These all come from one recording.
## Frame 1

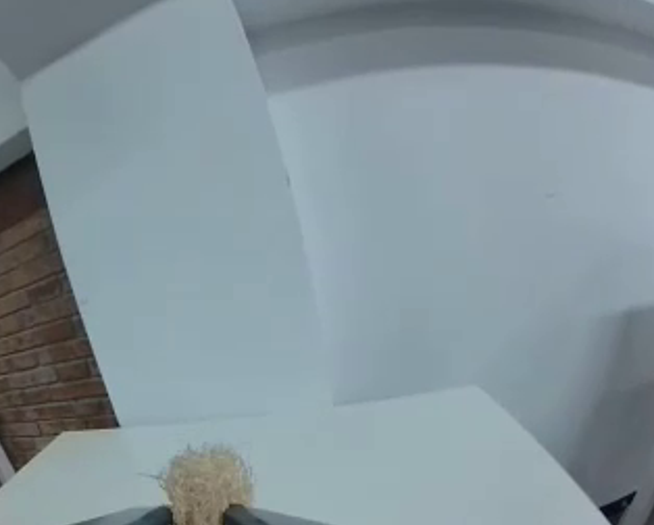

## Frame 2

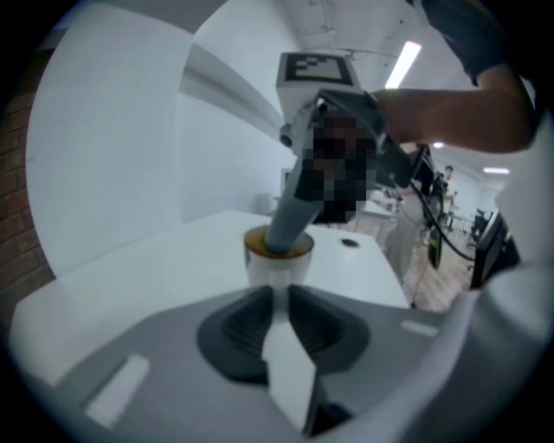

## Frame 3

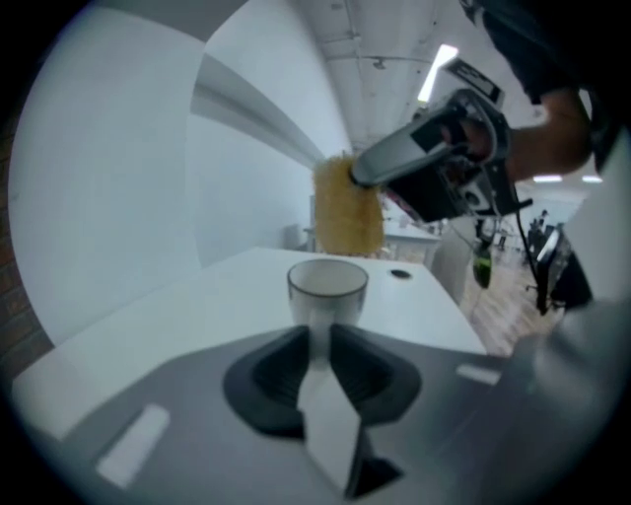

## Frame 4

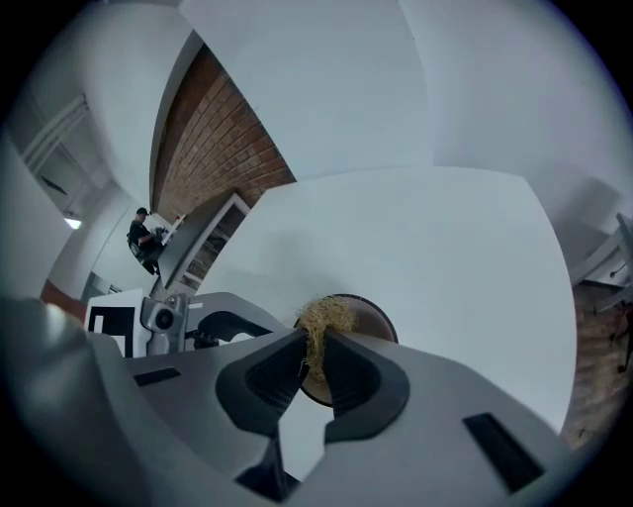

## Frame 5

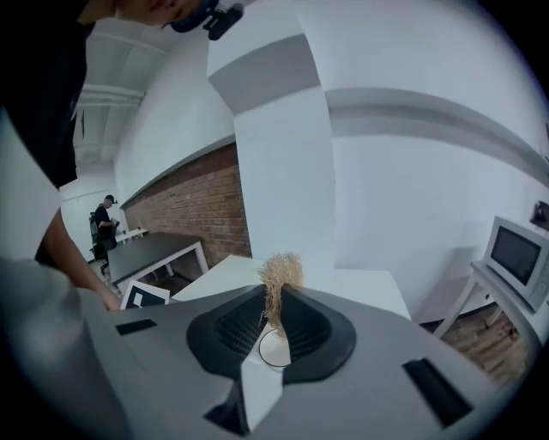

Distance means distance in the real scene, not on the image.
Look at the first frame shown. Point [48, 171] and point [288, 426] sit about 0.59 m from each other.
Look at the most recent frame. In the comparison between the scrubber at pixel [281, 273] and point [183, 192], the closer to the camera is the scrubber at pixel [281, 273].
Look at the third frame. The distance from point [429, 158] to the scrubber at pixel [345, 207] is 0.07 m.
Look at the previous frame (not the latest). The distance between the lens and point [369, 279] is 0.20 m.
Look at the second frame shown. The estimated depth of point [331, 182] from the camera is 0.09 m.
